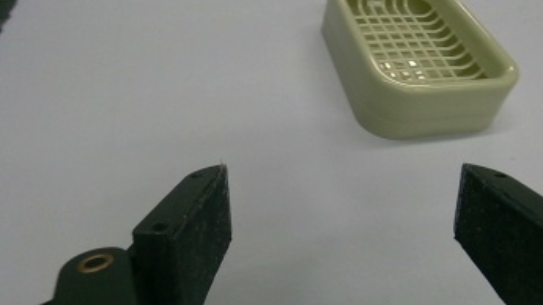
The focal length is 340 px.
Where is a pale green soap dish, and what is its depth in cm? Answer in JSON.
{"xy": [427, 71], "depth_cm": 20.0}
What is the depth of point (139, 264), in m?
0.07
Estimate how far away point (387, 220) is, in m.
0.15
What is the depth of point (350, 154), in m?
0.18
